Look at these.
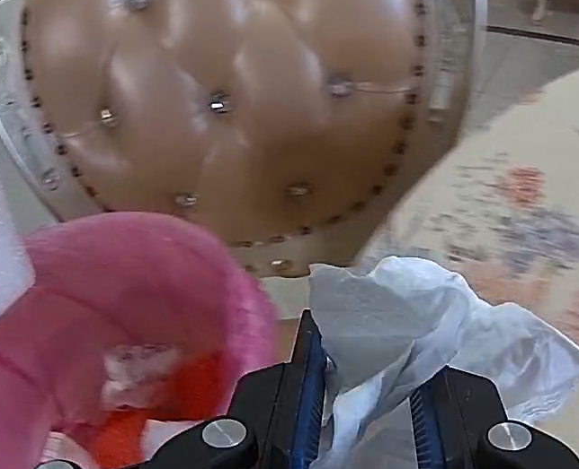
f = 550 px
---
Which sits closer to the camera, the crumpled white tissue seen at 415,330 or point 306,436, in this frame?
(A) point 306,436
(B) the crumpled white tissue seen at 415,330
A
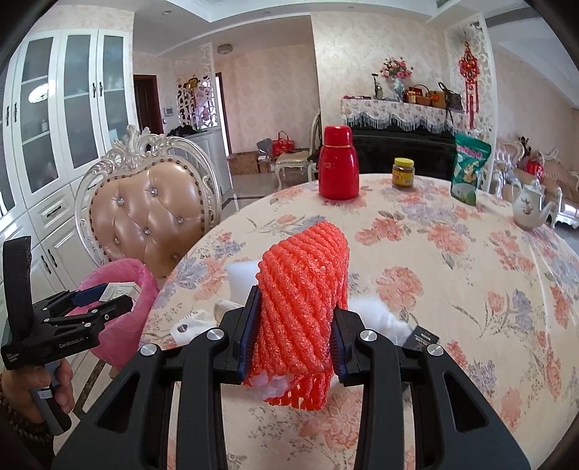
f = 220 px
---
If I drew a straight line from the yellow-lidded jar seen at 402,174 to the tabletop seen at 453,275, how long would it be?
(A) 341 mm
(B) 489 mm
B
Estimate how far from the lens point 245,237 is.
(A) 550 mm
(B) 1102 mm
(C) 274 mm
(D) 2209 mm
A
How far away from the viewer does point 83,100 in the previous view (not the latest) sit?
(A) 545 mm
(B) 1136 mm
A
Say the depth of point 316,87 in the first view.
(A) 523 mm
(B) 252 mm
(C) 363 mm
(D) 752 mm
A
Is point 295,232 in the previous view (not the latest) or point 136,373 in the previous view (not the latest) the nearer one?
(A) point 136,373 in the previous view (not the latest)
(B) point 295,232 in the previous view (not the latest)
A
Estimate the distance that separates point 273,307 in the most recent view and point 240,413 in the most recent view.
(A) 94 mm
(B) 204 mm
B
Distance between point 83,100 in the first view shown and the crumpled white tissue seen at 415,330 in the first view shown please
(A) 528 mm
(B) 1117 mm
A
